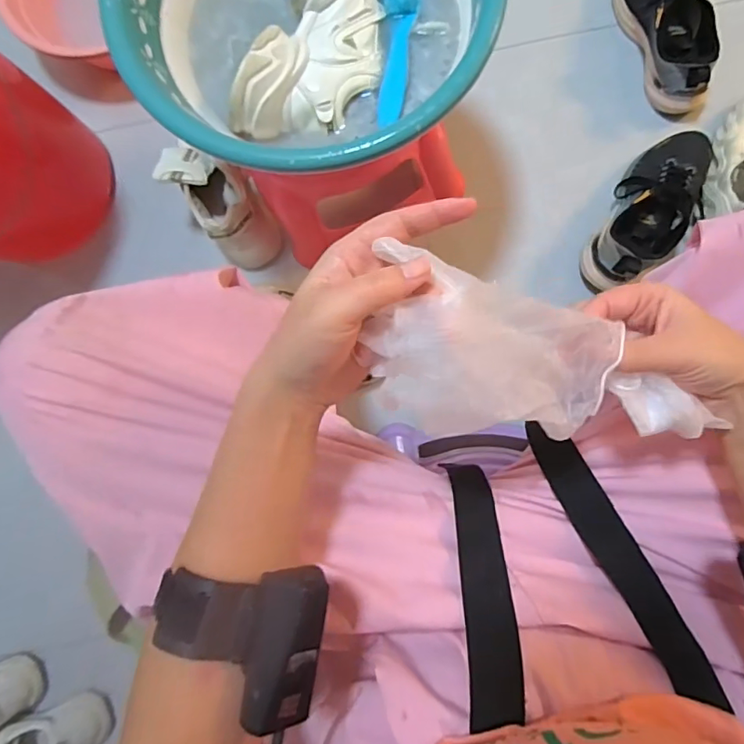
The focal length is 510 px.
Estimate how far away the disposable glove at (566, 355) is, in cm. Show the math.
Endpoints: (380, 313), (702, 434)
Real size ≈ 19.6 cm
Size in the image = √((702 − 380)² + (434 − 313)²) = 344 px
Distance from the camera = focal length × real size ÷ size in the image = 510 × 19.6 ÷ 344 = 29.1 cm
